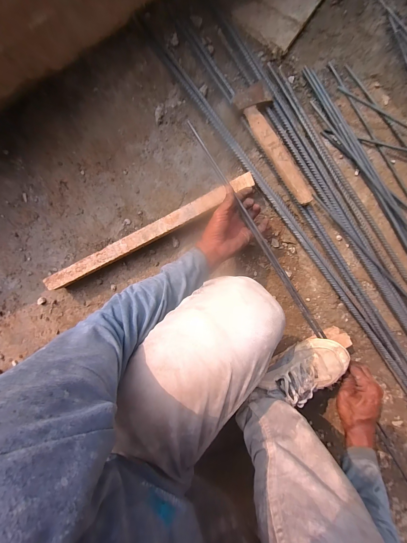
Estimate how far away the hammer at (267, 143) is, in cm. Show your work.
Edges: (244, 88), (312, 200)
True size across the line of sight ≈ 28.2 cm
Apparent size = sqrt((312 - 244)^2 + (200 - 88)^2) = 131 px
Focal length ≈ 240 px
Depth = focal length * true size / apparent size = 240 * 28.2 / 131 = 51.7 cm
